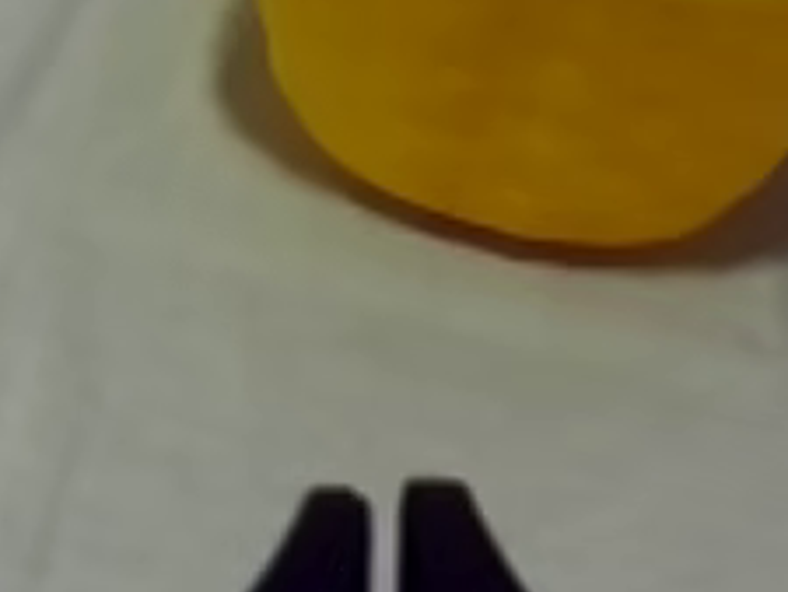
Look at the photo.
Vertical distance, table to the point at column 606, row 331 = 0 cm
